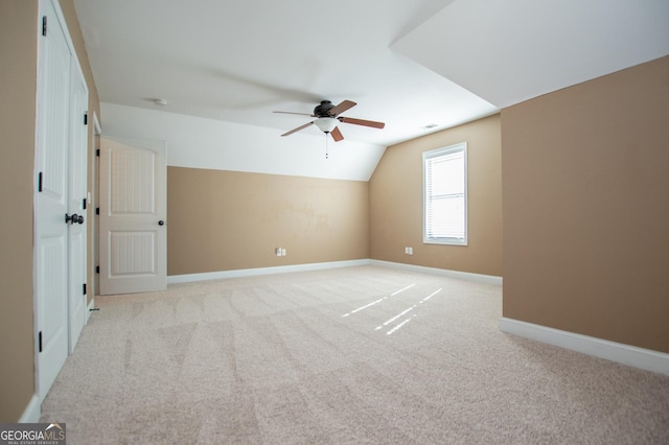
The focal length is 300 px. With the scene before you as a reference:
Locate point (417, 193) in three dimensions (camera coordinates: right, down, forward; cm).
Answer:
(159, -55, 566)

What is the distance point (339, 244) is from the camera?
21.5 feet

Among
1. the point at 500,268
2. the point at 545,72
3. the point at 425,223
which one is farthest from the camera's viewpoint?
the point at 425,223

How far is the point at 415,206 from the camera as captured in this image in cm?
571

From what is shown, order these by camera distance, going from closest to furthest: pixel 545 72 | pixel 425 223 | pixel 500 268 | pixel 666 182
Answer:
pixel 666 182
pixel 545 72
pixel 500 268
pixel 425 223

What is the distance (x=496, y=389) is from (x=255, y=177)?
16.0 feet

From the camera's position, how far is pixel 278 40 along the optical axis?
258 centimetres

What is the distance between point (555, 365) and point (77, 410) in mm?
2855

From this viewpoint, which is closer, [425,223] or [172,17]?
[172,17]

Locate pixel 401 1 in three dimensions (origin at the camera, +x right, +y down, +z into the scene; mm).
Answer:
(469, -1539, 2066)

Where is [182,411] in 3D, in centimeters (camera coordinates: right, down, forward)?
(-77, 96, 151)

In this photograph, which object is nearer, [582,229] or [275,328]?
[582,229]

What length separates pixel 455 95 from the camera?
370cm

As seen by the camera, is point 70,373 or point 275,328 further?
point 275,328

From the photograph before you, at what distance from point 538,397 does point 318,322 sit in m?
1.80

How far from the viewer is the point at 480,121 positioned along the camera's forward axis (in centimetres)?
465

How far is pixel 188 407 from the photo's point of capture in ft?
5.03

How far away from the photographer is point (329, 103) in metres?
3.76

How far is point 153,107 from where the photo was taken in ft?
13.3

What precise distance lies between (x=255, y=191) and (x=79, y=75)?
128 inches

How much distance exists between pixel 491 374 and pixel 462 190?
3.59m

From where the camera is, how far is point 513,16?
1893 millimetres

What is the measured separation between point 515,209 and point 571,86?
3.30ft
